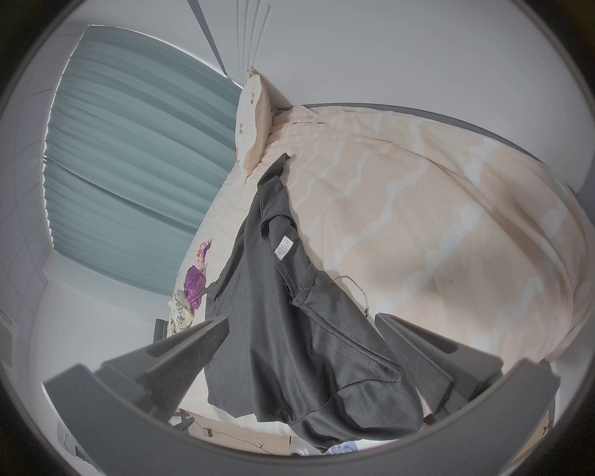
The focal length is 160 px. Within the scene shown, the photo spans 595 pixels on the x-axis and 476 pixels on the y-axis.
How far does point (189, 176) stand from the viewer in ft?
4.503

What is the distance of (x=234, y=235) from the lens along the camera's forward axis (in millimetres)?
505

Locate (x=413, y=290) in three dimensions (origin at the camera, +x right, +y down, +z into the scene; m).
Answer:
(0.099, 0.044, 0.115)

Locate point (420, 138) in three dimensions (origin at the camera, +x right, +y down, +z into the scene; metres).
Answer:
(0.132, -0.107, 0.127)

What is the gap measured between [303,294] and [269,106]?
69.5 cm

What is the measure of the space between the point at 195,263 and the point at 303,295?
958mm

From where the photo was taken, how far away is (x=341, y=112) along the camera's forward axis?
28.1 cm

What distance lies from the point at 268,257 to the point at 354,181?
0.645 ft

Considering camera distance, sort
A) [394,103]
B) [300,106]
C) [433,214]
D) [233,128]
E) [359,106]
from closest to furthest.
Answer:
[433,214]
[394,103]
[359,106]
[300,106]
[233,128]

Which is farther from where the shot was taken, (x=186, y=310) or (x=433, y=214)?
(x=186, y=310)

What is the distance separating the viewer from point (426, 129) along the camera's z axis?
11.5cm

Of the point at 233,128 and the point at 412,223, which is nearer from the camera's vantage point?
the point at 412,223

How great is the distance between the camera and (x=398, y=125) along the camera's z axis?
15.0cm

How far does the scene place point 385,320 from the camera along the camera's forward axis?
0.076 meters

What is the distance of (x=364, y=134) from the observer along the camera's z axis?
231 mm

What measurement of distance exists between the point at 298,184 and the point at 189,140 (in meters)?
1.523

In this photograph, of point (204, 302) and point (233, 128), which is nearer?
point (204, 302)

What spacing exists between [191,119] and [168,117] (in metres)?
0.216

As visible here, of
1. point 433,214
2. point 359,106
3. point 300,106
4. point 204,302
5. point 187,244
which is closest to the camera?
point 433,214

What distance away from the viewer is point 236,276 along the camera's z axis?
361 mm

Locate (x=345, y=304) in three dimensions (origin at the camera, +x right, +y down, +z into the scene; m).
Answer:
(0.049, 0.067, 0.153)

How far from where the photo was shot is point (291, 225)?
0.274m

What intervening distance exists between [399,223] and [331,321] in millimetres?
121
